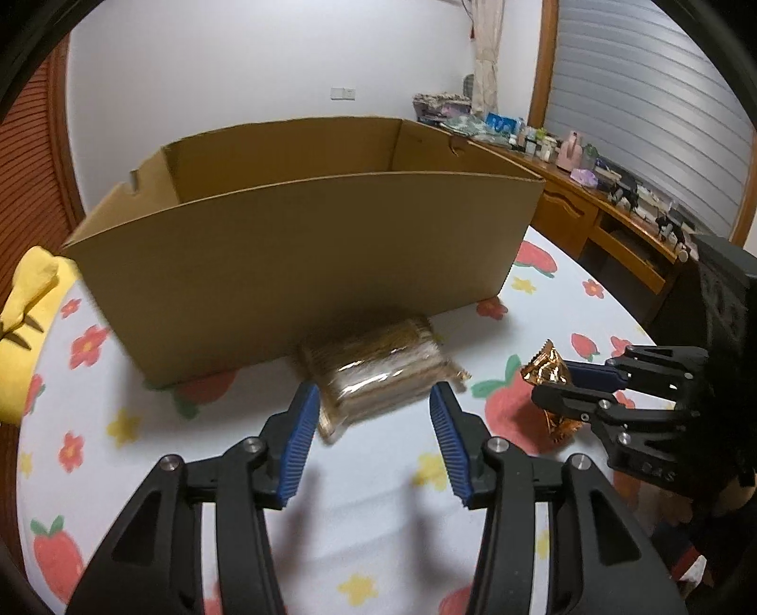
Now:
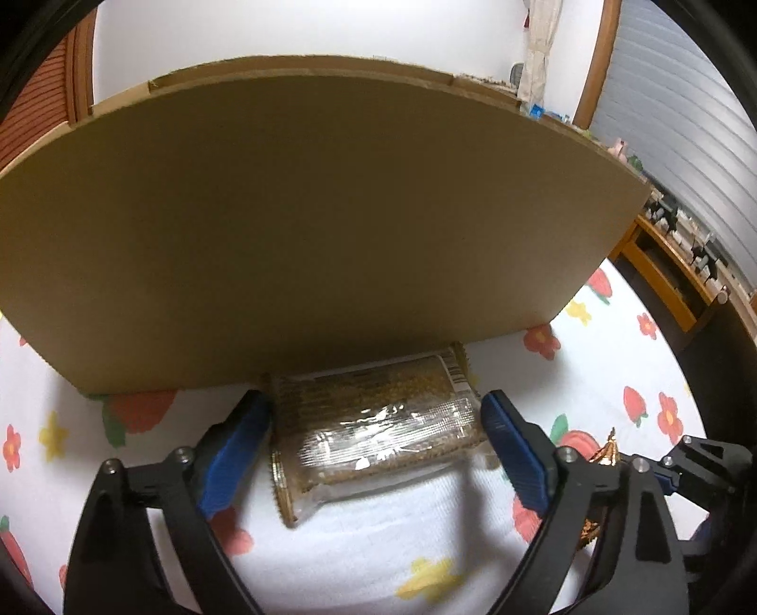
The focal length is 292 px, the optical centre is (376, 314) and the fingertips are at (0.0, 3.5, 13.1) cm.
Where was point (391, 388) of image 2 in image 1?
[381, 339]
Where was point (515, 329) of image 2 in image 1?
[468, 302]
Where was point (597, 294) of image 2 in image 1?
[542, 271]
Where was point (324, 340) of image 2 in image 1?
[335, 316]
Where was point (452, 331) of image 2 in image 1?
[417, 305]
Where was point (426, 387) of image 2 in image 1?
[404, 335]
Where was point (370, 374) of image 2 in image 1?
[367, 333]
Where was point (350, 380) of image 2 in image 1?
[354, 338]
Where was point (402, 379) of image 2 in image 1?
[388, 333]
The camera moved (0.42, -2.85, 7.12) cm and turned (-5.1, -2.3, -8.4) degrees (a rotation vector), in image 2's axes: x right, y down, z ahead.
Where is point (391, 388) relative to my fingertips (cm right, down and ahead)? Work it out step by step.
In image 1: (381, 339)
Lens distortion: small
Corrected for the turn = (381, 339) rotated by (5.1, 2.3, 8.4) degrees = (391, 314)
Disparity in y = 314 - 388 = -74 px
Pixels from centre = 314 - 314 = 0 px
Depth = (focal length · move down - pixels from centre · move ahead) / disparity = (292 · (-2.85) - 0 · 7.12) / (-74) = (-832.2 - 0) / (-74) = -832.2 / (-74) = 11.2 cm
Right of the camera = (x - centre x) · depth / focal length = (391 - 376) · 11.2 / 292 = 0.6 cm
Down from the camera = (y - centre y) · depth / focal length = (388 - 314) · 11.2 / 292 = 2.8 cm
Offset = (right, down, depth) - fingertips = (0.6, 2.8, 11.2) - (0.0, 3.5, 13.1) = (0.6, -0.7, -1.9) cm
If I closed now, would that point be between the fingertips? maybe
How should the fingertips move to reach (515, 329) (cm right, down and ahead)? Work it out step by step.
In image 1: (468, 302)
Lens distortion: small
Corrected for the turn = (468, 302) rotated by (5.1, 2.3, 8.4) degrees = (484, 290)
Disparity in y = 290 - 329 = -39 px
Pixels from centre = 290 - 314 = -24 px
Depth = (focal length · move down - pixels from centre · move ahead) / disparity = (292 · (-2.85) - (-24) · 7.12) / (-39) = (-832.2 - (-170.88)) / (-39) = -661.32 / (-39) = 17.0 cm
Right of the camera ≈ 8.8 cm
Down from the camera ≈ 0.9 cm
Offset = (right, down, depth) - fingertips = (8.8, 0.9, 17.0) - (0.0, 3.5, 13.1) = (8.8, -2.6, 3.9) cm
If I closed now, would that point be between the fingertips? no
